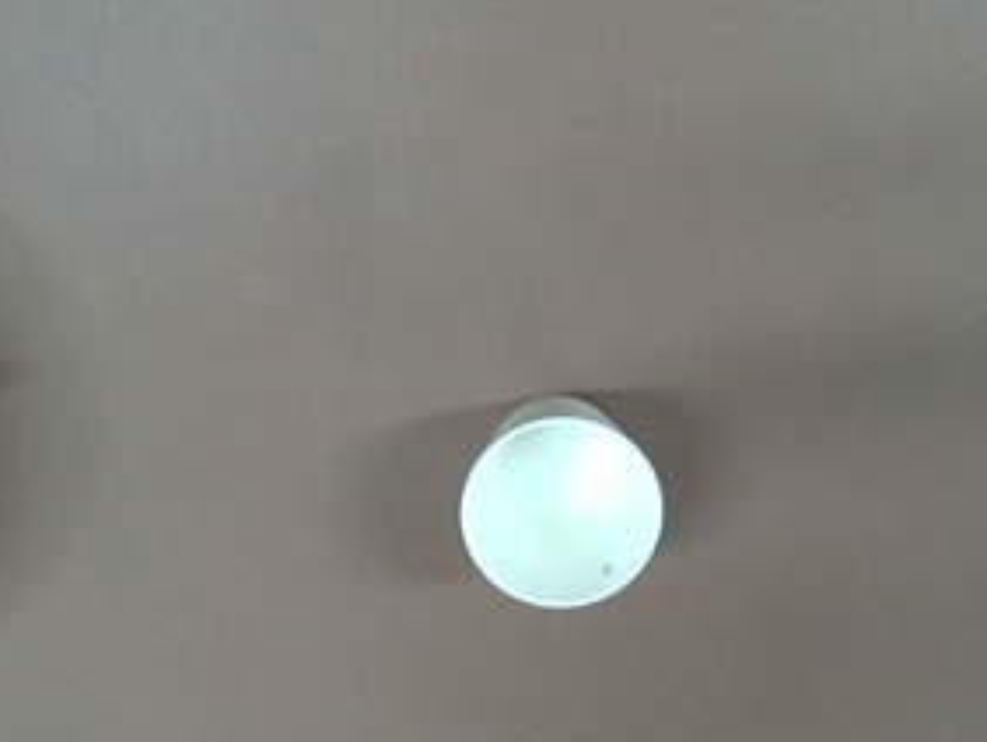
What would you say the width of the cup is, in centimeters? 7.7 cm
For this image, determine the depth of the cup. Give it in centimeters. 52.3 cm
